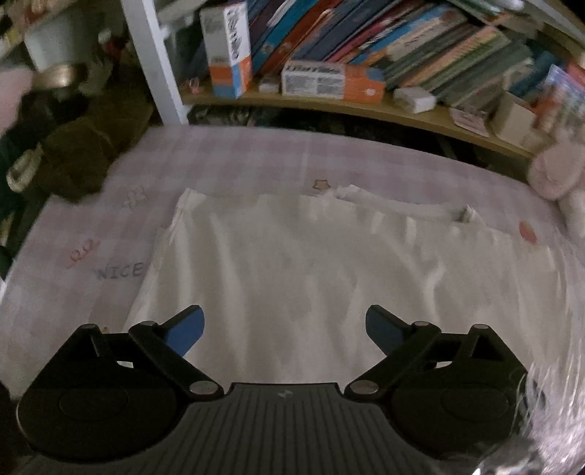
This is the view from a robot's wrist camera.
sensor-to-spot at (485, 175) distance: 31.8 centimetres.
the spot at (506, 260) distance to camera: 24.7 centimetres.
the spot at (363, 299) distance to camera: 24.0 centimetres.
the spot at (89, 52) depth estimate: 40.2 centimetres.
